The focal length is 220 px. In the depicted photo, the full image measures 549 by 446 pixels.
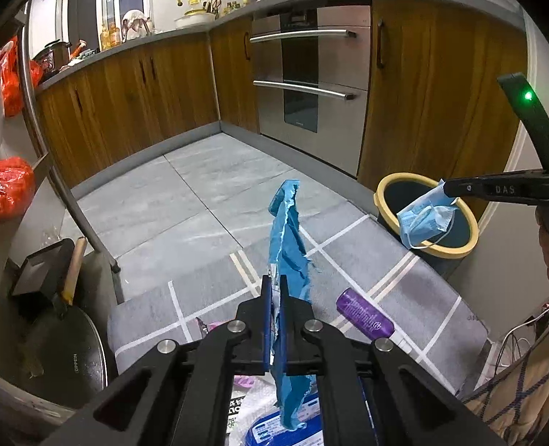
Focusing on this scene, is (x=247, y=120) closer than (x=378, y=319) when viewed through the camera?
No

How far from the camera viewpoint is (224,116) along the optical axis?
1310mm

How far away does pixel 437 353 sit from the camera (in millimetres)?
208

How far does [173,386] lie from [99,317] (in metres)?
0.540

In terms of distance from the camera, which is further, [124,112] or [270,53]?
[124,112]

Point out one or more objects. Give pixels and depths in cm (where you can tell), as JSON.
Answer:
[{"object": "blue-and-white packet", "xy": [275, 433]}, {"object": "steel oven", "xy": [304, 71], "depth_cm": 66.3}, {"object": "purple bottle", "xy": [366, 316], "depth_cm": 24.7}, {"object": "pan", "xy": [65, 346]}, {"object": "grey mat", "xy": [210, 292], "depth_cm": 31.3}, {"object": "metal rack", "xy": [38, 132]}]

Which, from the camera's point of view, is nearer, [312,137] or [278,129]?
[312,137]

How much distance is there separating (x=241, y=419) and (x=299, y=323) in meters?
0.197

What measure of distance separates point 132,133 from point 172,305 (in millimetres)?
1212

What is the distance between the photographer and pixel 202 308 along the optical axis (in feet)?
0.962

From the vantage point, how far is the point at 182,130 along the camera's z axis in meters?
1.257

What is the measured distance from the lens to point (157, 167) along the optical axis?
1.146 meters

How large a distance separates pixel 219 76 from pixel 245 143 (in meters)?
0.470

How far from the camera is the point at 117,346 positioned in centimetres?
23.5

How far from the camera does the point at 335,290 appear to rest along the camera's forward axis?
30.9 centimetres

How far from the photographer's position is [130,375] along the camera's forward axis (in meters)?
0.042

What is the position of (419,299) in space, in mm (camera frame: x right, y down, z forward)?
(226, 117, 277)

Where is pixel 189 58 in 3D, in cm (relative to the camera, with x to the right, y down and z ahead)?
(-50.4, -98.9, 99.2)
